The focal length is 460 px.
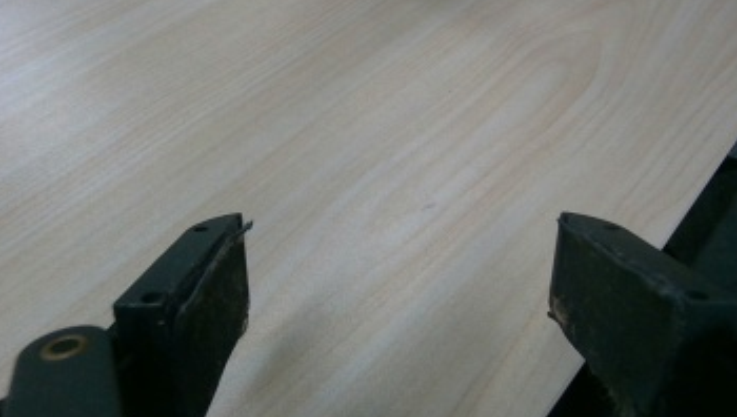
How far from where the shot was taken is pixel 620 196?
0.14 m

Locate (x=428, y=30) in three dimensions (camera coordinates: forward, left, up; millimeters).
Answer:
(186, -24, 72)

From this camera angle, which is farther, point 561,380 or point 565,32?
point 565,32

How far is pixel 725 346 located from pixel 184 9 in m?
0.21

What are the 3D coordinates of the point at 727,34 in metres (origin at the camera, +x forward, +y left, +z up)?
(0.186, -0.146, 0.071)

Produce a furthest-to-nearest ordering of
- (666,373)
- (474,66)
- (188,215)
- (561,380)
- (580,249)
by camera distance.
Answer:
1. (474,66)
2. (188,215)
3. (561,380)
4. (580,249)
5. (666,373)

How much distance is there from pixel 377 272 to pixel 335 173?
3.7 centimetres

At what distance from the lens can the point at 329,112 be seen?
162mm

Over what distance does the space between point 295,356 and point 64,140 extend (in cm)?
11.1

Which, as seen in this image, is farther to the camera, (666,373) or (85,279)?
(85,279)

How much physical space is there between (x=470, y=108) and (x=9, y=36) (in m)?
0.18

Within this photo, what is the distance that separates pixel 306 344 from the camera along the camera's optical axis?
120 mm

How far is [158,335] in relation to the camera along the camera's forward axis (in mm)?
63

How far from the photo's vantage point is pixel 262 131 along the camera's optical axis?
0.516 feet

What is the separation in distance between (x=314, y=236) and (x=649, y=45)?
15.5cm

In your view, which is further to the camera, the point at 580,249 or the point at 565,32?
the point at 565,32

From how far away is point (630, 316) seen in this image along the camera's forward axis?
0.07 meters

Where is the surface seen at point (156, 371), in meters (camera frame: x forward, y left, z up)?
(0.065, 0.030, -0.023)

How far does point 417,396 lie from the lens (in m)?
0.11

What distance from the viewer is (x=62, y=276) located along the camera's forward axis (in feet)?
0.42

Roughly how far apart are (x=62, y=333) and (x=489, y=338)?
96mm

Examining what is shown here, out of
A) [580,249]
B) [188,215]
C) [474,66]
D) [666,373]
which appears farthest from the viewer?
[474,66]

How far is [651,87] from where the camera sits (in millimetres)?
170
